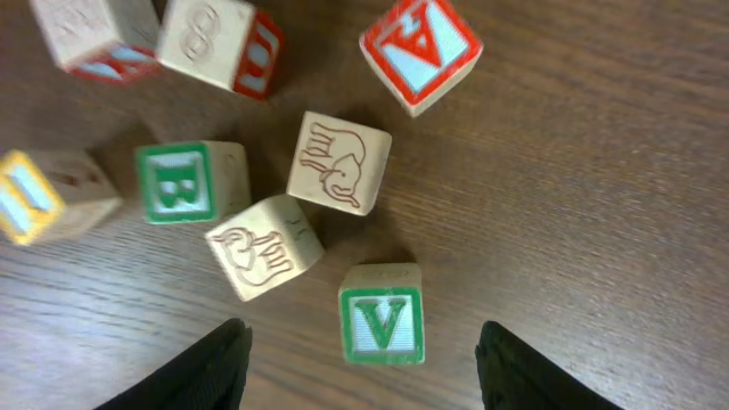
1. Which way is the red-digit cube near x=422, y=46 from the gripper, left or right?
Right.
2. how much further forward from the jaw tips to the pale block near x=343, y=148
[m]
0.054 m.
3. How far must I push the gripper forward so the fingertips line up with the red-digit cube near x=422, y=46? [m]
0.060 m.
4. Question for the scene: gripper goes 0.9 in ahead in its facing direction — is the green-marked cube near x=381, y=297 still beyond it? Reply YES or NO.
YES.
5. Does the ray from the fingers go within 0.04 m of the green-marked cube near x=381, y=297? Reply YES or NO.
YES.
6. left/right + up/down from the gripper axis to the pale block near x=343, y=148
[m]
0.006 m left and 0.035 m up.
